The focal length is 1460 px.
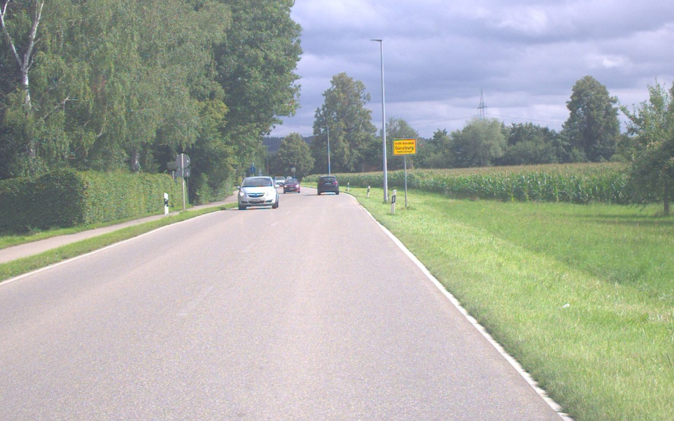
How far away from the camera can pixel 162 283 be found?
65.0ft

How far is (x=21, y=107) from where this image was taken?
6265 cm

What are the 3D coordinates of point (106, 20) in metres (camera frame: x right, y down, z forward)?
(-11.55, -9.46, 73.12)

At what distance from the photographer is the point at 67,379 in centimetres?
1074

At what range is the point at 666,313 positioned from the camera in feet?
52.9

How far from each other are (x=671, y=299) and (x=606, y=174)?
5971 cm

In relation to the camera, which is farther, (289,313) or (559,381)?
(289,313)

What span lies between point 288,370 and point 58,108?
5478 cm

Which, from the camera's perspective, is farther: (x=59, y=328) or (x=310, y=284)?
(x=310, y=284)

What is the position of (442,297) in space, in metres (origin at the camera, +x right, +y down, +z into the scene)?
(1.26, 1.04, 17.56)

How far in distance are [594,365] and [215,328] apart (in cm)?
468

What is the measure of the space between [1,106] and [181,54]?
15282mm

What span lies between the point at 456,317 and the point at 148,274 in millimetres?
7693

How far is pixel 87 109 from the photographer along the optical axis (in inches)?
2977

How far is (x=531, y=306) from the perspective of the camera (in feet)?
50.3

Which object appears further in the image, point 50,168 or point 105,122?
point 105,122

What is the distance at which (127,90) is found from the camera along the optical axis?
67.0 m

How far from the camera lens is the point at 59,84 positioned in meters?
64.7

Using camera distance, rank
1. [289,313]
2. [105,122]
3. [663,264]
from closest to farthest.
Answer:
[289,313] → [663,264] → [105,122]

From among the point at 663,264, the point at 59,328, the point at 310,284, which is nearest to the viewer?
the point at 59,328

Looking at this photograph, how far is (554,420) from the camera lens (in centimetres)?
902

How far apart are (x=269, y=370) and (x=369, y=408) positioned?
196cm

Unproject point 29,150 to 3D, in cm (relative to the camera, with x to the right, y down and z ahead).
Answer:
(-1380, -267, 6561)
